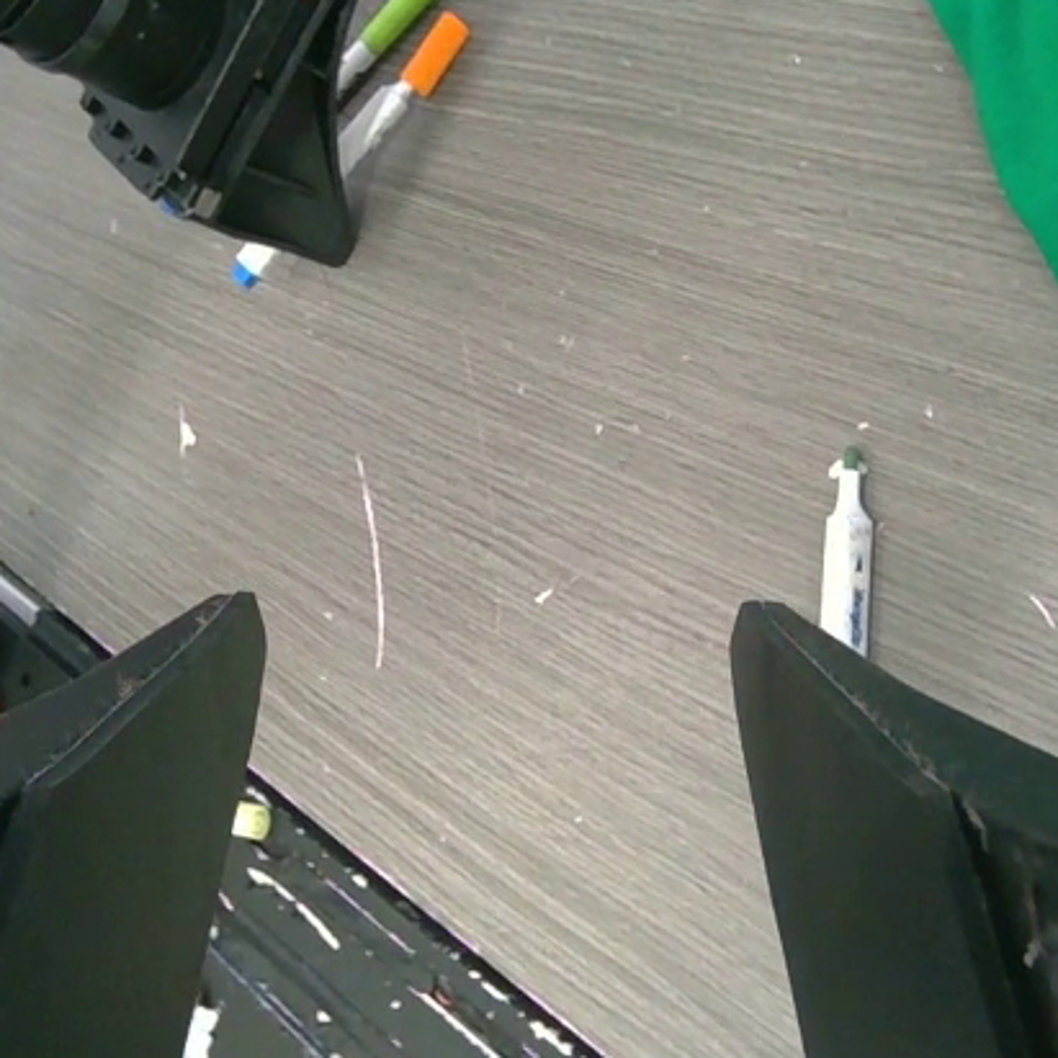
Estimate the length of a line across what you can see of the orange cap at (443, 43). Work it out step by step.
True span ≈ 3.3 cm
Edges: (413, 89), (460, 18)
Span in pixels = sqrt((460 - 413)^2 + (89 - 18)^2) = 85 px
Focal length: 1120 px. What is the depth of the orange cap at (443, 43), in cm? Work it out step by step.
Distance = focal length * true span / span in pixels = 1120 * 3.3 / 85 = 43.5 cm
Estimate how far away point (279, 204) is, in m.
0.395
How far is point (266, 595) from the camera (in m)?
0.433
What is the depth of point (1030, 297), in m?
0.299
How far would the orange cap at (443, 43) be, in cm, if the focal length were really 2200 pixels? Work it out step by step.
Distance = focal length * true span / span in pixels = 2200 * 3.3 / 85 = 85.4 cm
